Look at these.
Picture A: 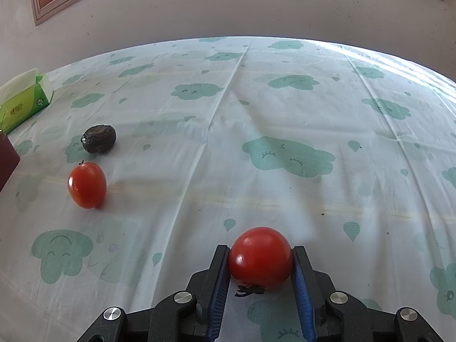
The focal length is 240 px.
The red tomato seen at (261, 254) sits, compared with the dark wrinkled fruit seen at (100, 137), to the right in the photo.
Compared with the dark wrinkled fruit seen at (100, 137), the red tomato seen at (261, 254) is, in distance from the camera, closer.
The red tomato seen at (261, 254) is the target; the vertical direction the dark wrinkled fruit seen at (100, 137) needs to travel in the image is down.
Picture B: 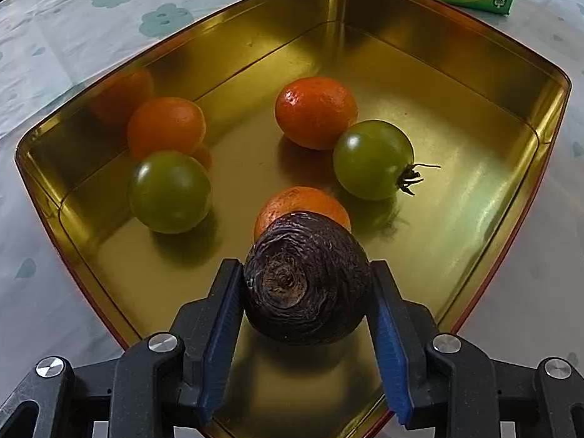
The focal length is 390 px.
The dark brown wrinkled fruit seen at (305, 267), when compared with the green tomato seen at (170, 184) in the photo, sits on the right.
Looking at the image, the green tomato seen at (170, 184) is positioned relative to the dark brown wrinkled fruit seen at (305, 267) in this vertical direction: up.
